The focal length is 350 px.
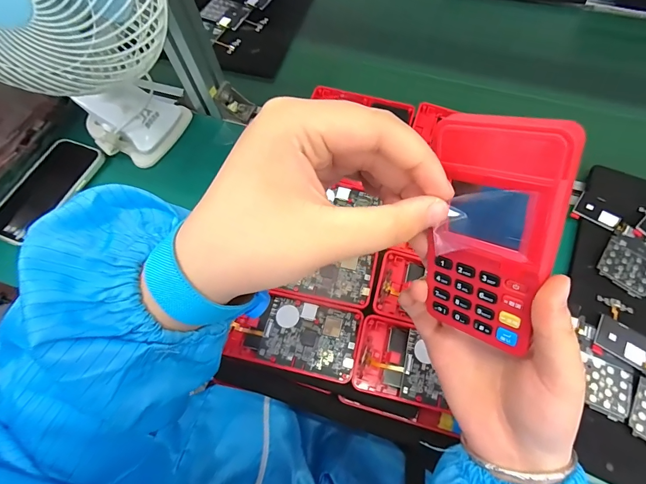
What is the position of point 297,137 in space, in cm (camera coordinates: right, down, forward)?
(-0.9, -4.1, 13.6)

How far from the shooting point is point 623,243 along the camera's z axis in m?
0.371

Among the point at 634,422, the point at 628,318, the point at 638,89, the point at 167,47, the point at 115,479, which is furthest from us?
the point at 638,89

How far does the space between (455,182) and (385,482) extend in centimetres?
34.9

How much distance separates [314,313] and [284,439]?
0.600 ft

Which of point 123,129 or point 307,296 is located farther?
point 123,129

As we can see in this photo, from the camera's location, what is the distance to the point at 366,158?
0.164 meters

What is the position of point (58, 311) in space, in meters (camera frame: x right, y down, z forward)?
(-0.103, 0.027, 0.147)

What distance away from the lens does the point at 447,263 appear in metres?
0.187

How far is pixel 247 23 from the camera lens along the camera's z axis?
0.607 metres

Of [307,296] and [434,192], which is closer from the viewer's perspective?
[434,192]

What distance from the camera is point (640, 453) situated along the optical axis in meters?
0.293

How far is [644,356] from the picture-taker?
0.319 m

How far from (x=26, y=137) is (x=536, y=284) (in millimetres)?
621

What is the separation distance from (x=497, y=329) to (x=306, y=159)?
0.440 ft

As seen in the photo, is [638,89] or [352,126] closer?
[352,126]

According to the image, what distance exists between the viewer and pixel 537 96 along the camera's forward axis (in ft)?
2.248

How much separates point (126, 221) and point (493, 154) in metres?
0.184

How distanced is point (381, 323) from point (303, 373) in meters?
0.078

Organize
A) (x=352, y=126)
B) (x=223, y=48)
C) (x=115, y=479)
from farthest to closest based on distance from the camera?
(x=223, y=48) > (x=115, y=479) > (x=352, y=126)

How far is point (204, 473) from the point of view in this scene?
0.389m

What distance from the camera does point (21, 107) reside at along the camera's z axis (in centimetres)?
48.3

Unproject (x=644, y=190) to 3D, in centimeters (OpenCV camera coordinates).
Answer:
(39.2, -6.3, 39.3)
